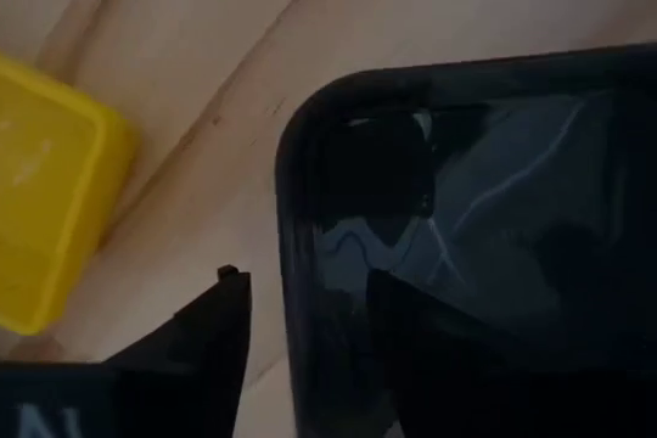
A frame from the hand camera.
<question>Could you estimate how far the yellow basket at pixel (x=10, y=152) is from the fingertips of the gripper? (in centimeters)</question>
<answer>22.7 cm</answer>
